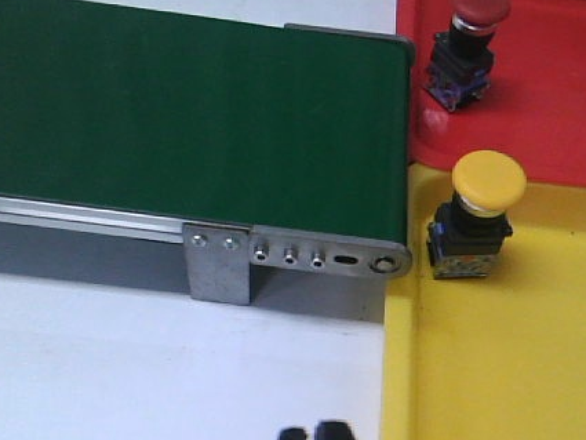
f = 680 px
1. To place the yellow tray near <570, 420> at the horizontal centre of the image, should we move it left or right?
left
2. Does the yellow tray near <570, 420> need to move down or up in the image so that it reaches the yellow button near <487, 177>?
up
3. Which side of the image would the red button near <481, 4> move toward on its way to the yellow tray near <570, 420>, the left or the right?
right
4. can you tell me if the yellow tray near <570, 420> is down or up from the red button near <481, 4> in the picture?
down
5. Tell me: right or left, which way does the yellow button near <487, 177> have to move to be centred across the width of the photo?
left
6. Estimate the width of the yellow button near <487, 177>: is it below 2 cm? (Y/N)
N
